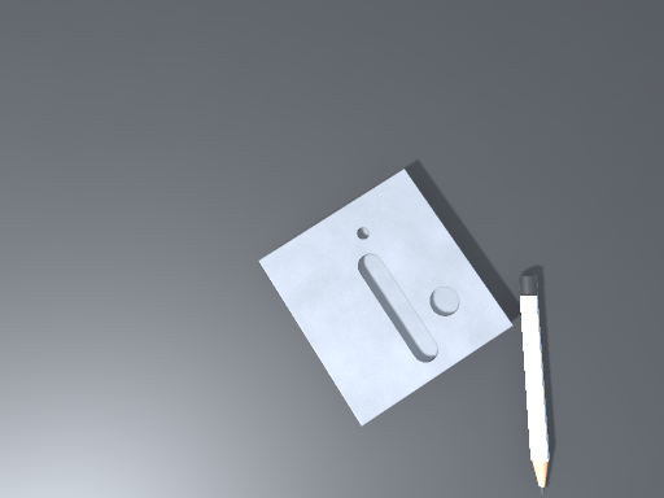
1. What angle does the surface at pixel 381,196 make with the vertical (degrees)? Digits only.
90
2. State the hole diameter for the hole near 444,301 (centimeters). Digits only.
2
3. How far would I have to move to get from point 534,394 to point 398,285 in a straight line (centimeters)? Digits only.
10
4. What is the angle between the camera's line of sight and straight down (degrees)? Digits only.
10
